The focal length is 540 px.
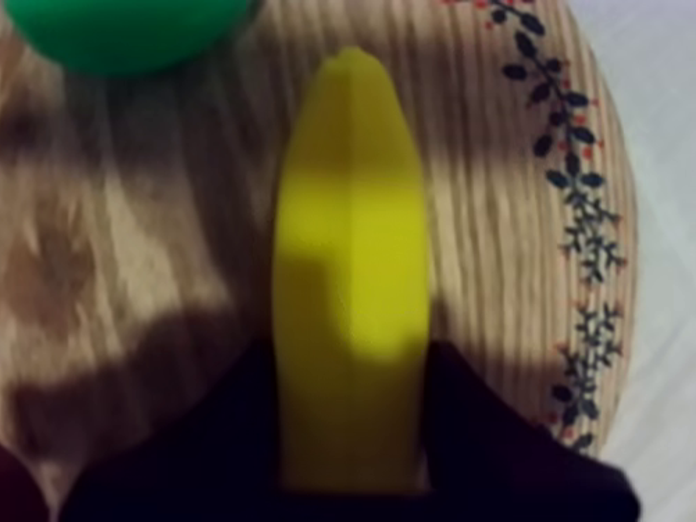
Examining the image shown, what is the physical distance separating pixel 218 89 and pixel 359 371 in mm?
78

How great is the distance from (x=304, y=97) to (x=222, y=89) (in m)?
0.02

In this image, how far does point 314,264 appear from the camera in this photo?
11.6 centimetres

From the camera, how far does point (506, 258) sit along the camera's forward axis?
14.2cm

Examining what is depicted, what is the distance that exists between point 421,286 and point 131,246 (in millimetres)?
72

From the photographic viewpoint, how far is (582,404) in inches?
5.75

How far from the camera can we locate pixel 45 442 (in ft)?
0.41

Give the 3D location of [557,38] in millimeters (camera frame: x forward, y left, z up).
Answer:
(141, -61, 66)

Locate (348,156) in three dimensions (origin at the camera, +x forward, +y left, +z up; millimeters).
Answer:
(118, 0, 23)

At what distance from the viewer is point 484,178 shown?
0.14 m

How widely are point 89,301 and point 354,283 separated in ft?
0.23

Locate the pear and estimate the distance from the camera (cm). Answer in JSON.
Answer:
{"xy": [120, 28], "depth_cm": 9.4}

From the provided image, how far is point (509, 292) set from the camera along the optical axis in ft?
0.47

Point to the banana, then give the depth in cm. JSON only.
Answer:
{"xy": [350, 278], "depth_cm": 11.4}

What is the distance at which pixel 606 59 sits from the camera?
0.518 ft

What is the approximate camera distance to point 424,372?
0.396 feet

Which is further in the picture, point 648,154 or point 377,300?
point 648,154

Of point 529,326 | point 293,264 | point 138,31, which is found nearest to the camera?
point 138,31

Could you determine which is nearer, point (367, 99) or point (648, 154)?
point (367, 99)
